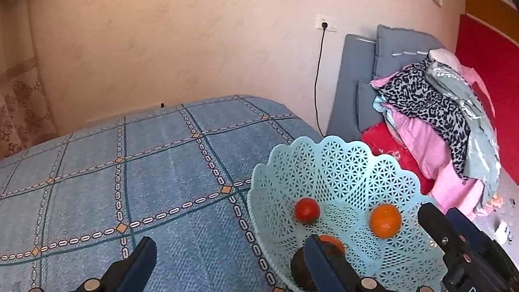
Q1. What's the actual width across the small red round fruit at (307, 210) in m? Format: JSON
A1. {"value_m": 0.027}

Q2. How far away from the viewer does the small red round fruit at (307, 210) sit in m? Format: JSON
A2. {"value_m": 0.213}

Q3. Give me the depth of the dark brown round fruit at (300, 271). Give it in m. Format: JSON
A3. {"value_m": 0.137}

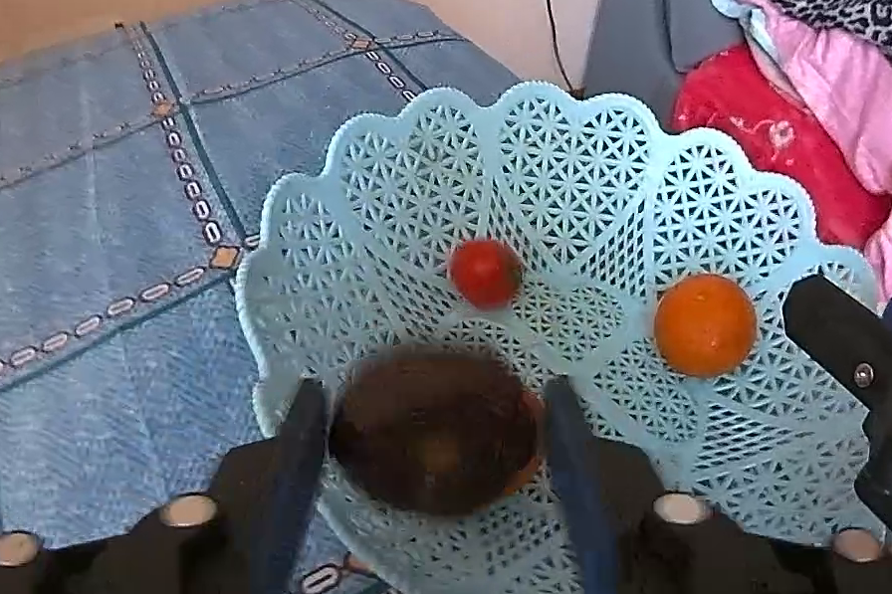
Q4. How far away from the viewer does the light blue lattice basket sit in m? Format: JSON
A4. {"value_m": 0.250}

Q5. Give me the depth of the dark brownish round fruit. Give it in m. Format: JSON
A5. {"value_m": 0.104}

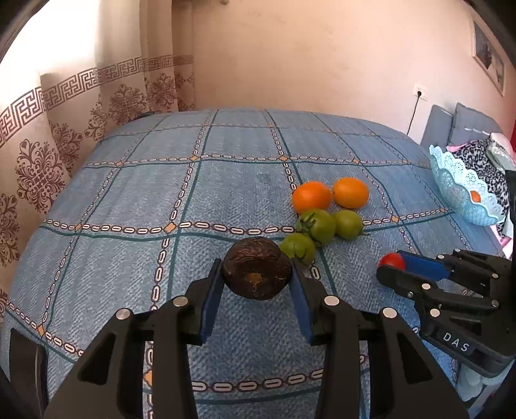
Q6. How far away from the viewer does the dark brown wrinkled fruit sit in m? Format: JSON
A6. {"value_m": 0.100}

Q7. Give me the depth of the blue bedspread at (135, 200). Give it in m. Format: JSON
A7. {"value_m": 0.196}

